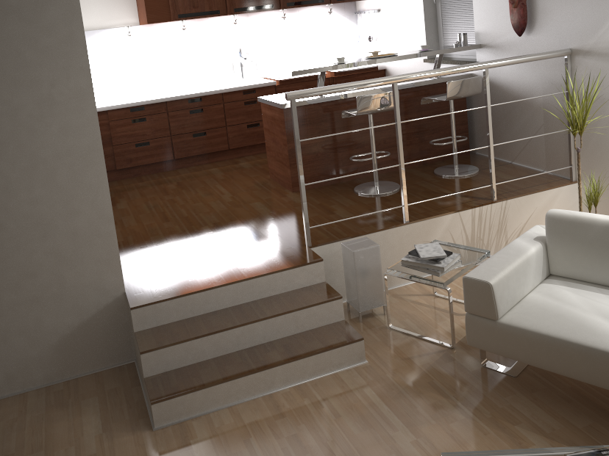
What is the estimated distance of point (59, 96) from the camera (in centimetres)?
355

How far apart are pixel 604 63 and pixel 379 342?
256cm

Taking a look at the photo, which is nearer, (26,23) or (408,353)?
(26,23)

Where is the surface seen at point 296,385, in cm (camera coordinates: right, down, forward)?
(-4, 84, 374)

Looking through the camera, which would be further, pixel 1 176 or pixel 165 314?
pixel 165 314

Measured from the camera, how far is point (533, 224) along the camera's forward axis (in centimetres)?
507

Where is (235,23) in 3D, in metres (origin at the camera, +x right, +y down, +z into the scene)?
(-0.76, -2.24, 6.84)

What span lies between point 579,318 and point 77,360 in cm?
281

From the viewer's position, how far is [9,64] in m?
3.41

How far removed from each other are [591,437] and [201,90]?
509 cm

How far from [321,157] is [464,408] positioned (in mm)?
2778

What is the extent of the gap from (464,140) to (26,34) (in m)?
3.75

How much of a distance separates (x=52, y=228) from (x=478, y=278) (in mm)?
2374

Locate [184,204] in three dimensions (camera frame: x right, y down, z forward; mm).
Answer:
(-1042, -205, 5655)

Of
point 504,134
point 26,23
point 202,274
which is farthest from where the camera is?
point 504,134

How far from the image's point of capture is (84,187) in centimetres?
375

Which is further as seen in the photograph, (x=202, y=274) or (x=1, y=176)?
(x=202, y=274)

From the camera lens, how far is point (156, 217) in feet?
17.6

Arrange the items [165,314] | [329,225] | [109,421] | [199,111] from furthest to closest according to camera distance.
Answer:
1. [199,111]
2. [329,225]
3. [165,314]
4. [109,421]

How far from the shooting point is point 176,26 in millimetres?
7091

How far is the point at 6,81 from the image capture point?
3.43 meters

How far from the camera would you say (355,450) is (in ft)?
10.5

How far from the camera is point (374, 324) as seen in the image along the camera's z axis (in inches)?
168
